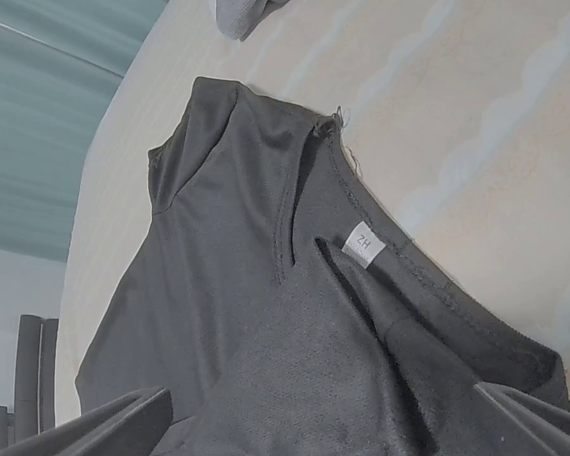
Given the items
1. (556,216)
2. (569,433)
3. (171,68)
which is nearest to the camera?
(569,433)

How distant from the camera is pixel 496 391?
2.91 inches

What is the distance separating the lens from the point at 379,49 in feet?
0.597

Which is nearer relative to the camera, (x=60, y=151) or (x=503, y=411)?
(x=503, y=411)

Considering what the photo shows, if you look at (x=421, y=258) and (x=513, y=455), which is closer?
(x=513, y=455)

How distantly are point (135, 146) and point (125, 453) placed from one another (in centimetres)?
59.8

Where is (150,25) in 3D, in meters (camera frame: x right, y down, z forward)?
(-0.650, -0.952, 1.354)

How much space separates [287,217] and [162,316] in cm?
19.1

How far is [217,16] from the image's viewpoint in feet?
1.137

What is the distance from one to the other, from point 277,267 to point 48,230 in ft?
8.664

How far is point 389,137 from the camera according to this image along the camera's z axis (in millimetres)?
164

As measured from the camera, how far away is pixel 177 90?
477 millimetres

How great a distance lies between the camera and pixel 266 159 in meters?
0.229

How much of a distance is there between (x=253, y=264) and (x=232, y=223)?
1.84 inches

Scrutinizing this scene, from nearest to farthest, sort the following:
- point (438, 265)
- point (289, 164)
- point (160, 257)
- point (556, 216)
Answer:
point (556, 216), point (438, 265), point (289, 164), point (160, 257)

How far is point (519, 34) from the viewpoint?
11.7 centimetres

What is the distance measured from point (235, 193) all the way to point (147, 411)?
193 mm

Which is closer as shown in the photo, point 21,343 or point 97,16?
point 97,16

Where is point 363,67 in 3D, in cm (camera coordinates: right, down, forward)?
(4.8, -10.1, 18.9)

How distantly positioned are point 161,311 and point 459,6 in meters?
0.345

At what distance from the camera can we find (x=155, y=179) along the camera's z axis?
0.393m

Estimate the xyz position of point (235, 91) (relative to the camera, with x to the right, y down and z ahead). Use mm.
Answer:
(-47, -125, 290)

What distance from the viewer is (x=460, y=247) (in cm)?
12.4
